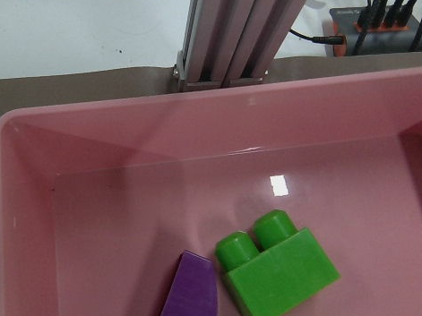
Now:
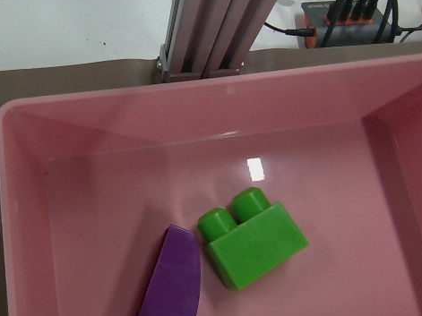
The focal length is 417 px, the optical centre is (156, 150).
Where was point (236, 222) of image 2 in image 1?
[259, 249]
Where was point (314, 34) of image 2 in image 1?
[343, 42]
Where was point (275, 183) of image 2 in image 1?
[302, 205]
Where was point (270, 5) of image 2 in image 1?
[299, 8]
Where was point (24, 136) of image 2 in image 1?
[26, 150]
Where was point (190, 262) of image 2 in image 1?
[206, 294]
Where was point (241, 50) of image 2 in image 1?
[264, 58]
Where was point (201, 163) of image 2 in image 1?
[219, 181]
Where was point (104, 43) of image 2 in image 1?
[120, 51]
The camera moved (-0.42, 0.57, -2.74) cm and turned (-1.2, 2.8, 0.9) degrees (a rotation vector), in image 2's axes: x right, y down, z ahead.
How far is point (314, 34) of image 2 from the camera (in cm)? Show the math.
Same point in image 1: (343, 42)
Lens distortion: small
Corrected for the turn = (343, 42) rotated by (1.2, -2.8, -0.9) degrees = (318, 32)
Parallax in x = 318 - 314 = 4 px, too small to triangulate
Depth: about 49.2 cm
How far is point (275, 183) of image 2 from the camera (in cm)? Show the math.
Same point in image 1: (302, 205)
Lens distortion: small
Corrected for the turn = (302, 205) rotated by (1.2, -2.8, -0.9) degrees = (280, 193)
Parallax in y = 193 - 183 = 10 px
Pixels from centre = 193 - 150 = 43 px
Depth = (focal length * move down - pixels from centre * move ahead) / parallax = (417 * 0.57 - 43 * (-2.74)) / 10 = (237.69 - (-117.82)) / 10 = 355.51 / 10 = 35.6 cm
